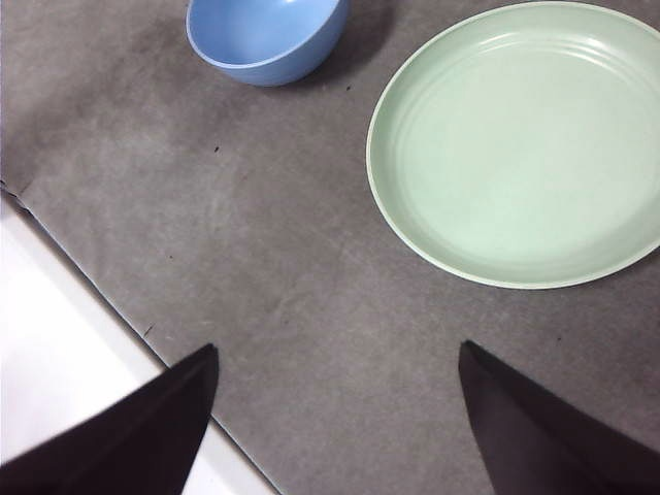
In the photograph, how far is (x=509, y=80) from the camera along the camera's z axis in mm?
331

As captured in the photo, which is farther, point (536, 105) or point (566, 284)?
point (536, 105)

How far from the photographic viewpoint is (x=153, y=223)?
1.278 feet

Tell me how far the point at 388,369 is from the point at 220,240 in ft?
0.540

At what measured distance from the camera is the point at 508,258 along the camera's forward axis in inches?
11.51

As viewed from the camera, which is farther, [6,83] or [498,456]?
[6,83]

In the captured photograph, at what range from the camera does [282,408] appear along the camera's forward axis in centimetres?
30.6

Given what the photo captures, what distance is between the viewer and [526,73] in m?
0.329

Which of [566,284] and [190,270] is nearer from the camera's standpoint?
[566,284]

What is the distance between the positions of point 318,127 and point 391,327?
17.0 centimetres

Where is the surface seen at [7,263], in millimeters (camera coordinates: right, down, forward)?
(-302, 16, 426)

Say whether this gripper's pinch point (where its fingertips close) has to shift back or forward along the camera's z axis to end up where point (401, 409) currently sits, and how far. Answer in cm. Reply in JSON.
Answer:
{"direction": "forward", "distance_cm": 16.0}

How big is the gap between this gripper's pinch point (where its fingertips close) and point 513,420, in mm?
46

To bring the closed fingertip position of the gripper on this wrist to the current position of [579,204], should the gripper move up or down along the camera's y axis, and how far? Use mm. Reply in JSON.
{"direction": "up", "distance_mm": 55}

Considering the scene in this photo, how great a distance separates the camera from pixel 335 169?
353 mm

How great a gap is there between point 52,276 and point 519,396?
42.1 centimetres

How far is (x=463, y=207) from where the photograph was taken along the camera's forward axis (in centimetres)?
31.2

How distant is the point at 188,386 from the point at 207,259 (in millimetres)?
270

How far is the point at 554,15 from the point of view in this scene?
32.2 centimetres

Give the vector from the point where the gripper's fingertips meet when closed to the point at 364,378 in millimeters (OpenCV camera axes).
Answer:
(16, 55, 173)

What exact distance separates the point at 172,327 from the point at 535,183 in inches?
10.90

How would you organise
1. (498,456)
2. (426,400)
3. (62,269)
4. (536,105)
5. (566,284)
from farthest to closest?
(62,269) > (536,105) > (426,400) > (566,284) > (498,456)

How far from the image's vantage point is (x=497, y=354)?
0.277 meters

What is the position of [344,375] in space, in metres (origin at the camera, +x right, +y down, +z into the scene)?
(0.004, 0.084, 0.300)

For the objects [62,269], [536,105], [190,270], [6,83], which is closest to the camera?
[536,105]

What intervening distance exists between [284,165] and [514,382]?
297 millimetres

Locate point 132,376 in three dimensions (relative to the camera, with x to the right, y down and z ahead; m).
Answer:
(-0.153, 0.097, 0.347)
